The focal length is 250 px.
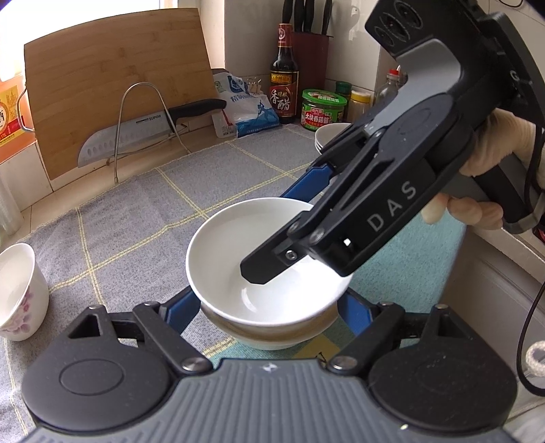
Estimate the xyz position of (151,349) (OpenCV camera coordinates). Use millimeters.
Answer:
(-39, 41, 72)

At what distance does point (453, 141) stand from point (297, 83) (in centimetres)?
53.6

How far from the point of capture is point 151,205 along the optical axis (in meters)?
0.323

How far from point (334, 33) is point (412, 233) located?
0.554 m

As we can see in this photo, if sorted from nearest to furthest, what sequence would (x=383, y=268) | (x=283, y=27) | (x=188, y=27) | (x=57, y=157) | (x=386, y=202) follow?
(x=386, y=202) < (x=383, y=268) < (x=57, y=157) < (x=188, y=27) < (x=283, y=27)

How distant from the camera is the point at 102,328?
0.230 feet

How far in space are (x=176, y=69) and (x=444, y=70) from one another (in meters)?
0.456

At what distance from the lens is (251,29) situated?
47.9cm

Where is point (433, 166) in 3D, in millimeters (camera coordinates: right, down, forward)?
(63, -23, 81)

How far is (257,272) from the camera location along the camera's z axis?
0.445 ft

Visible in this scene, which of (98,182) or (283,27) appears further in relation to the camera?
(283,27)

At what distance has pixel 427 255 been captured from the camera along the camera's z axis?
10.26 inches

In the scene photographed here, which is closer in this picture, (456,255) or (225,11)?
(456,255)

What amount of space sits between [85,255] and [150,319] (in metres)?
0.246

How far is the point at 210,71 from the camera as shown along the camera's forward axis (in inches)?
17.43

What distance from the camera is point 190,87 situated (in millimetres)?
423

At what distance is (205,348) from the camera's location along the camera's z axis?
18.2 centimetres

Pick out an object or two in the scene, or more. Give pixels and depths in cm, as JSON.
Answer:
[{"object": "large knife", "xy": [129, 136], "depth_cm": 36.2}, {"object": "plain white bowl", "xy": [231, 246], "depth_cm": 16.9}, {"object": "bamboo cutting board", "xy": [112, 78], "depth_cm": 31.1}]
